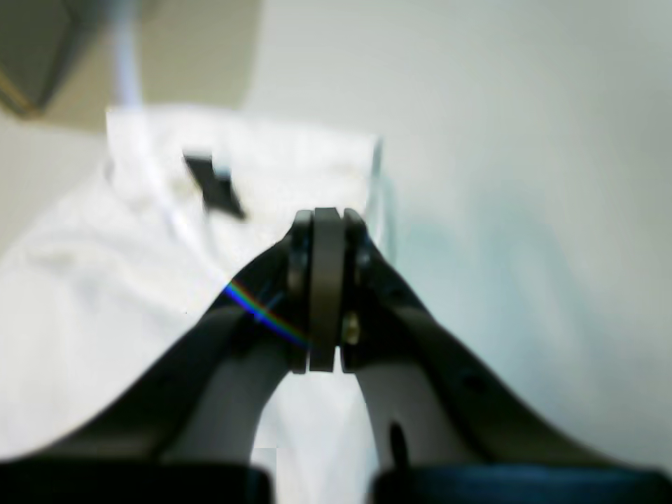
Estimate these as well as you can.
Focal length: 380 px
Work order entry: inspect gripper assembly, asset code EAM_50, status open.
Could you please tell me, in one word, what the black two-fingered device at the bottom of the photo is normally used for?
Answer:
Gripping
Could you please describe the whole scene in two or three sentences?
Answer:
A black gripper reaches in from the bottom of the photo, over a white, cloth-like item with a small dark piece on it. The item lies on a pale grey surface, and part of a dark grey object shows in the top left corner. The view is blurry, with a pale streak of light that turns rainbow-coloured near the gripper.
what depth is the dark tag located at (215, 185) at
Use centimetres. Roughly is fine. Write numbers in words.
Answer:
twenty-one centimetres
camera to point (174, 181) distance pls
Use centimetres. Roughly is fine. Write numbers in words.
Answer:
twenty-two centimetres
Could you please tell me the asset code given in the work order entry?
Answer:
EAM_50
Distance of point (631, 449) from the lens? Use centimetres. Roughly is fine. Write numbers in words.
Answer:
nineteen centimetres
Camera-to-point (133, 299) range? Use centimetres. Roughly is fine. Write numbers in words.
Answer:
twenty-one centimetres
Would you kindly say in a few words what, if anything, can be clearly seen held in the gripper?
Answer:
Nothing clearly identifiable
